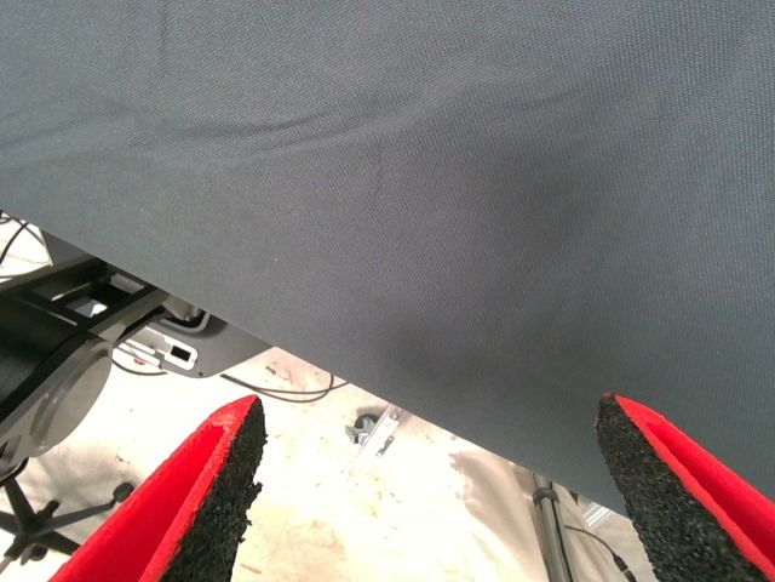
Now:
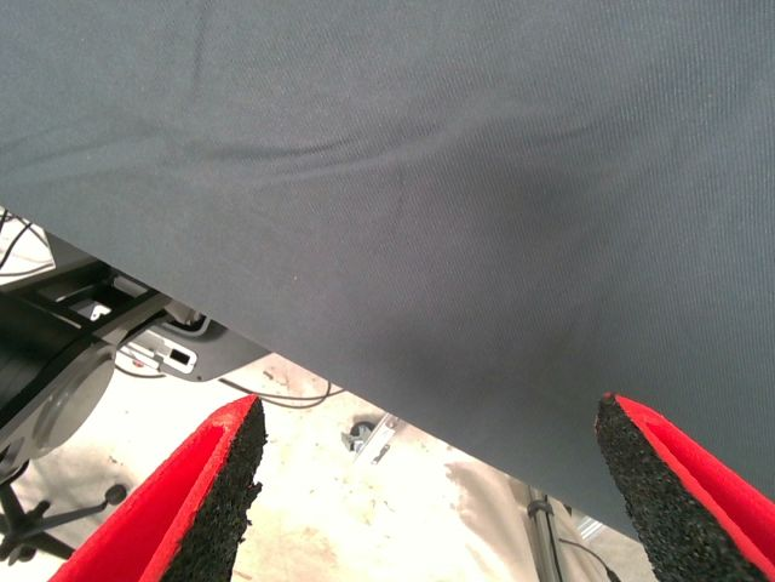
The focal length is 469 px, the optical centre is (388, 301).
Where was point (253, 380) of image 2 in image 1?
[256, 375]
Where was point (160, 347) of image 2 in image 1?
[160, 344]
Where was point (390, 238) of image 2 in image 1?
[371, 215]
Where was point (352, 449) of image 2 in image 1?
[357, 441]
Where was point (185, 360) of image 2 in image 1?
[186, 357]
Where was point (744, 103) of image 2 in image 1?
[733, 59]
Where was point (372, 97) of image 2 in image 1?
[345, 67]
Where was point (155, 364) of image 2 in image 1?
[156, 361]
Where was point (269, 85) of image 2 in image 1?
[238, 58]
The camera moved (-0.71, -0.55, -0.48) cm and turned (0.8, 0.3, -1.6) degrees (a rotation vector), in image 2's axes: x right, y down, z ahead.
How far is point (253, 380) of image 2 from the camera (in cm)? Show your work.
In image 1: (256, 375)
Lens distortion: small
With the camera's turn undone = (256, 375) rotated by (-0.8, -0.3, 1.6) degrees = (251, 378)
Disparity in x = 251 − 253 = -2 px, too small to triangulate
Depth by eye ≈ 168.4 cm
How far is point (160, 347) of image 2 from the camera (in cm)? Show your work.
In image 1: (160, 344)
Lens distortion: small
With the camera's turn undone = (160, 344) rotated by (-0.8, -0.3, 1.6) degrees = (155, 344)
Disparity in x = 155 − 160 = -5 px, too small to triangulate
Depth by eye ≈ 103.4 cm
